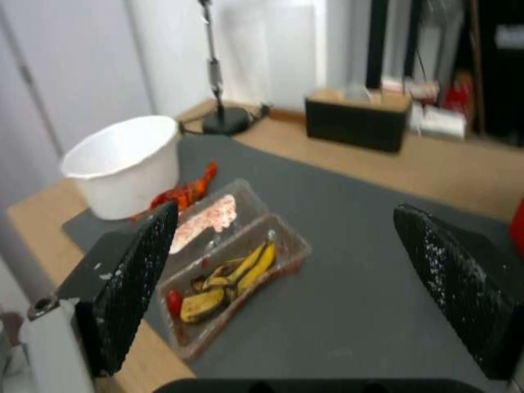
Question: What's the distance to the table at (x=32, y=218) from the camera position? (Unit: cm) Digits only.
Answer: 58.4

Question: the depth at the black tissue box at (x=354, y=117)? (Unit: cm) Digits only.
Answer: 59.6

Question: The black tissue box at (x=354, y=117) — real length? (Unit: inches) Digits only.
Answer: 9.0

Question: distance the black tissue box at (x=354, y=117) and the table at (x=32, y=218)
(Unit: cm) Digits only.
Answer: 73.6

